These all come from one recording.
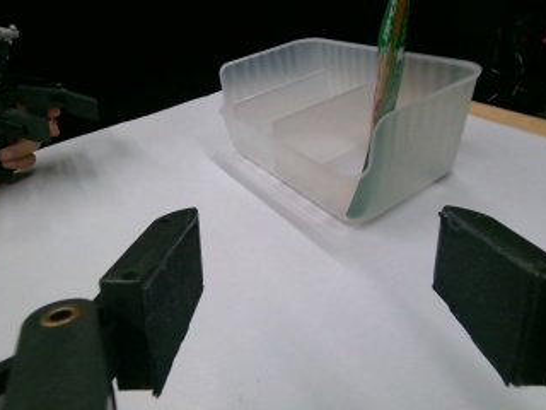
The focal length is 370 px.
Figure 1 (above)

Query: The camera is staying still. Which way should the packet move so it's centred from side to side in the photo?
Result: Left.
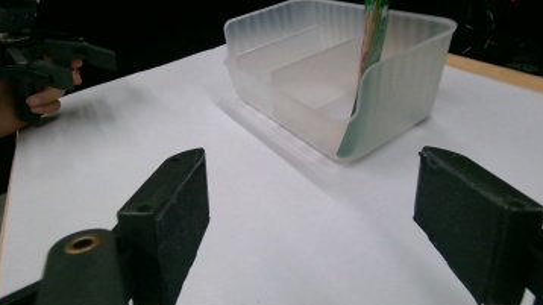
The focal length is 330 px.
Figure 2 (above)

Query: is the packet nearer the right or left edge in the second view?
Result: Right.
